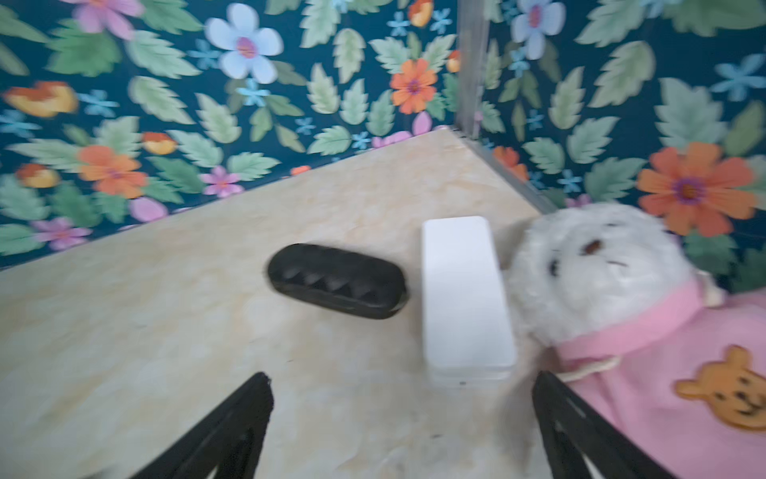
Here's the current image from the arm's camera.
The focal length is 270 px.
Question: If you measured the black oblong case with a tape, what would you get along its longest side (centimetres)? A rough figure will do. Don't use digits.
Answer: sixteen centimetres

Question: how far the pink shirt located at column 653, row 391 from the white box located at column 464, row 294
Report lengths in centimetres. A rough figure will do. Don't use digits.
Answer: twelve centimetres

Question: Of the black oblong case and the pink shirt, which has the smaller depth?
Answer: the pink shirt

